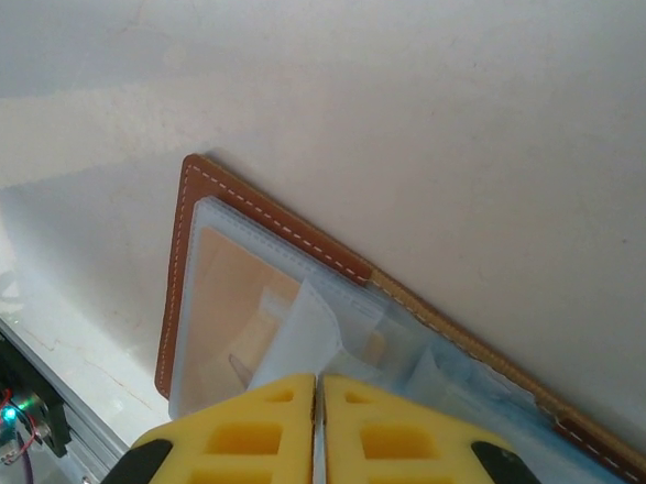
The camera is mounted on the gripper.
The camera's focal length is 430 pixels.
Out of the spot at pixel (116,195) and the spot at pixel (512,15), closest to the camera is the spot at pixel (512,15).
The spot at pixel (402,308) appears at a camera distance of 0.092 m.
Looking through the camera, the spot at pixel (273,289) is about 0.111 m away.
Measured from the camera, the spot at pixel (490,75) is 0.067 m away.
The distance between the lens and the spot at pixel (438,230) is 0.082 m.
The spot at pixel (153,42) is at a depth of 0.108 m.
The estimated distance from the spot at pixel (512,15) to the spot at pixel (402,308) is 0.056 m.
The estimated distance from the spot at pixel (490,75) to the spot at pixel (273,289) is 0.070 m.
